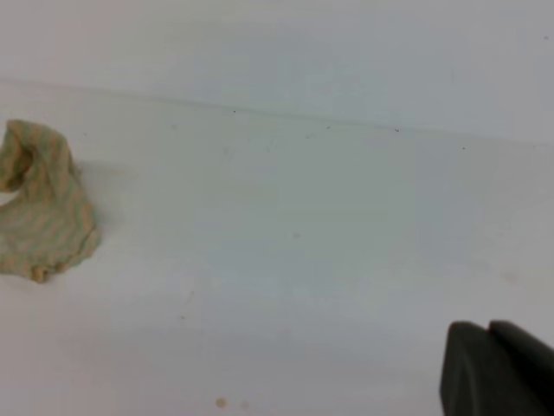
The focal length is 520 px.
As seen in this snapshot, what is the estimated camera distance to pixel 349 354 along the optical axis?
0.982 feet

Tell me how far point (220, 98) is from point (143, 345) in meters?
0.304

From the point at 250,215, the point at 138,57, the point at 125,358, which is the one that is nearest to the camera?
the point at 125,358

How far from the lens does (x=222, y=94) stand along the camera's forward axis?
52.5 centimetres

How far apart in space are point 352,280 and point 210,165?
0.511 feet

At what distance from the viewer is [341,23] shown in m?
0.486

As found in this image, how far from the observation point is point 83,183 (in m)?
0.391

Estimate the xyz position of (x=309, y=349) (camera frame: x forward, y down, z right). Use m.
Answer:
(0.298, 0.071, 0.024)

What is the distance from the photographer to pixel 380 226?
391 mm

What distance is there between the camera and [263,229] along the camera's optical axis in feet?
1.225

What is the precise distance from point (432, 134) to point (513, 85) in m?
0.082

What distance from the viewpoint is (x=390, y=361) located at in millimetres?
299

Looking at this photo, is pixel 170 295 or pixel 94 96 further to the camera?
pixel 94 96

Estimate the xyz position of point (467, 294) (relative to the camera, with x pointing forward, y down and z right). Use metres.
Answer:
(0.347, 0.046, 0.131)

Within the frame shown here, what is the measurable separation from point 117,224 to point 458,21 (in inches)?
13.42

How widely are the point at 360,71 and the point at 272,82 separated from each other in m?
0.086

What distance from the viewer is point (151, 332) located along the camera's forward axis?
0.295 meters

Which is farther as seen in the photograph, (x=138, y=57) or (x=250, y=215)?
(x=138, y=57)

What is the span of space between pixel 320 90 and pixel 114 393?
356mm

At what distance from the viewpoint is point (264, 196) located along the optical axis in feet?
1.323

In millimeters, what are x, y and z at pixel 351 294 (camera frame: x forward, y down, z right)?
(335, 45, 54)

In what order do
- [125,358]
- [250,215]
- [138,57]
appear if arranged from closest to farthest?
1. [125,358]
2. [250,215]
3. [138,57]

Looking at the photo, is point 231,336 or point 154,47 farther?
point 154,47
